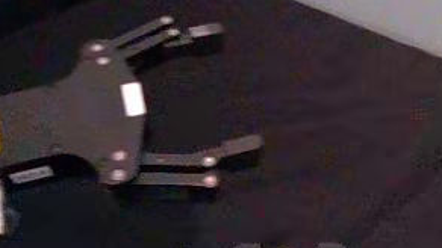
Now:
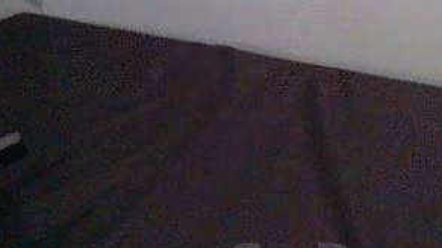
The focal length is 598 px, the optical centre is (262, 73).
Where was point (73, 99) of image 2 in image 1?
[260, 80]
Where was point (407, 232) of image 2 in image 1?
out of view
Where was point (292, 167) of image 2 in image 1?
out of view
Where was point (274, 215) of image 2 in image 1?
out of view
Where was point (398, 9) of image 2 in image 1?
out of view
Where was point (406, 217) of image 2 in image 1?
out of view
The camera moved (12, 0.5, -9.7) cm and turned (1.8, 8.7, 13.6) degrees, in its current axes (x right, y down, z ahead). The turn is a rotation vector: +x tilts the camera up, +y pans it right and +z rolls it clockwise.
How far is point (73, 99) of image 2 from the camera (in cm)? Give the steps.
In image 1: (260, 80)
Lens distortion: small
With the camera's turn undone = (260, 80) rotated by (-1.8, -8.7, -13.6) degrees = (173, 110)
Parallax in x = 173 - 73 = 100 px
Pixels from centre = 173 - 262 = -89 px
Depth = (focal length * move right - pixels from centre * move ahead) / parallax = (598 * 12 - (-89) * (-9.7)) / 100 = (7176 - 863.3) / 100 = 6312.7 / 100 = 63.1 cm
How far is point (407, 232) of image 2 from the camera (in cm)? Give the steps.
In image 1: out of view, so can't triangulate
Depth by eye ~ 36.4 cm
